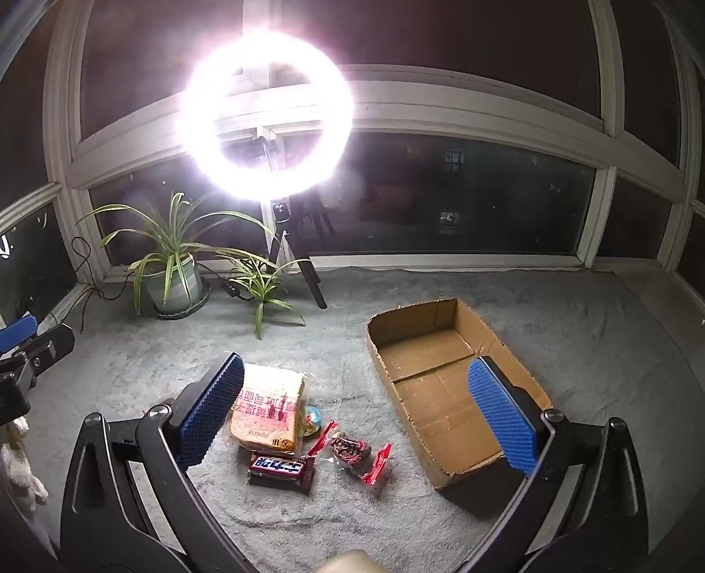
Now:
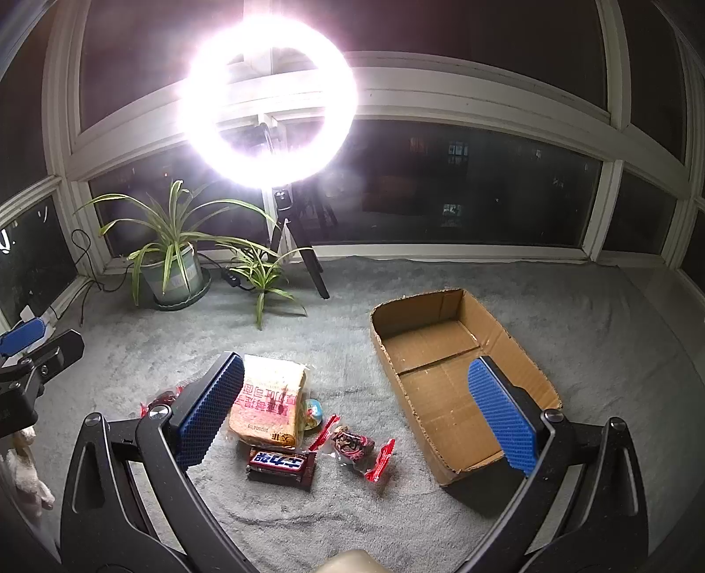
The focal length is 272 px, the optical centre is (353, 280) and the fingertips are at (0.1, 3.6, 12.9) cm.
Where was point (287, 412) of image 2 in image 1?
[286, 418]
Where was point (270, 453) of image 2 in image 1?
[271, 458]
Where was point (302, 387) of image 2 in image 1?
[301, 394]
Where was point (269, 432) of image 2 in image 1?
[269, 437]
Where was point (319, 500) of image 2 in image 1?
[318, 503]
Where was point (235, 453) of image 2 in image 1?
[236, 458]
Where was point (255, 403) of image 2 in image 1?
[256, 410]
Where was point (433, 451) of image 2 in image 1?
[428, 455]
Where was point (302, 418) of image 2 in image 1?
[301, 425]
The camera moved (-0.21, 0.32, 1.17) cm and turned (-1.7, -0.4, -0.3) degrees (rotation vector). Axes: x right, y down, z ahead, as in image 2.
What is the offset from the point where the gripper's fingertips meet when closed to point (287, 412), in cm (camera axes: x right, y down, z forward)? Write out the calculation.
Same point in image 1: (286, 418)
Lens distortion: too large to triangulate
Estimated depth: about 28.5 cm
Right of the camera: about -7.8 cm
Down from the camera: about 15.4 cm
Offset = (right, down, depth) - fingertips = (-7.8, 15.4, 28.5) - (0.1, 3.6, 12.9) = (-7.9, 11.8, 15.6) cm
Would the fingertips close on that exact spot? no
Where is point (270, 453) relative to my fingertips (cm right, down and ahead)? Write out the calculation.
Same point in image 1: (271, 458)
Lens distortion: too large to triangulate
Estimated depth: about 25.3 cm
Right of the camera: about -9.4 cm
Down from the camera: about 19.7 cm
Offset = (right, down, depth) - fingertips = (-9.4, 19.7, 25.3) - (0.1, 3.6, 12.9) = (-9.5, 16.1, 12.4) cm
Would the fingertips close on that exact spot? no
